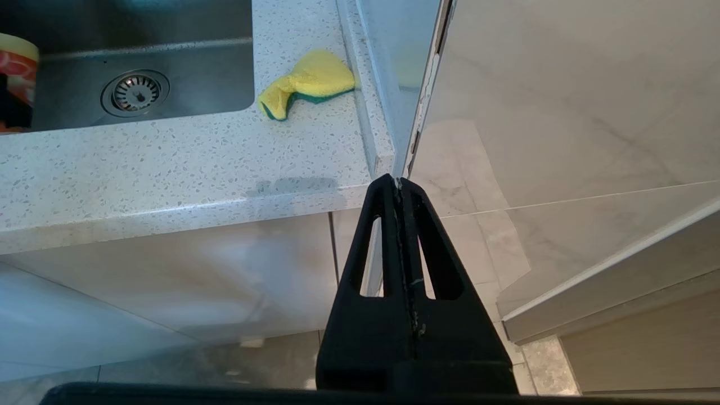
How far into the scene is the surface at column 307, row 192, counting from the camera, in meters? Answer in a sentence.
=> From the lens, the surface at column 307, row 192 is about 0.319 m away.
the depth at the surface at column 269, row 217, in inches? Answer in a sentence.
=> Seen from the camera, the surface at column 269, row 217 lies at a depth of 12.9 in.
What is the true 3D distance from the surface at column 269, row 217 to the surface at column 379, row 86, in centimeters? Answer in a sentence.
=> Measured in 3D, the distance from the surface at column 269, row 217 to the surface at column 379, row 86 is 15.2 cm.
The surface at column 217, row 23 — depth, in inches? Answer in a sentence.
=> The surface at column 217, row 23 has a depth from the camera of 27.2 in.
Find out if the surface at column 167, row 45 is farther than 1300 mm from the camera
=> no
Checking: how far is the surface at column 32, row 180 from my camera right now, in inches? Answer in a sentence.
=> From the viewpoint of this photo, the surface at column 32, row 180 is 12.1 in away.
